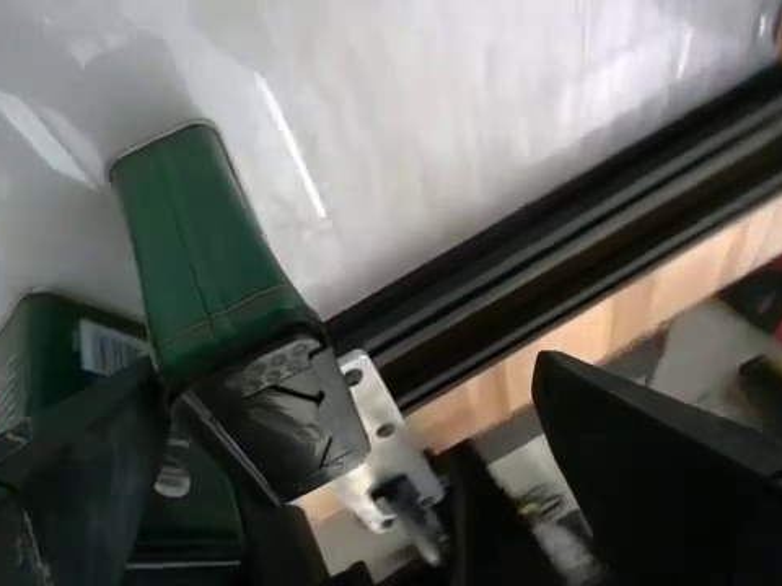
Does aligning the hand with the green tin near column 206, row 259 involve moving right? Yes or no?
no
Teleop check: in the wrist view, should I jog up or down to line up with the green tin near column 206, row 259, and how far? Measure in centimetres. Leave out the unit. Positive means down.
-2.5
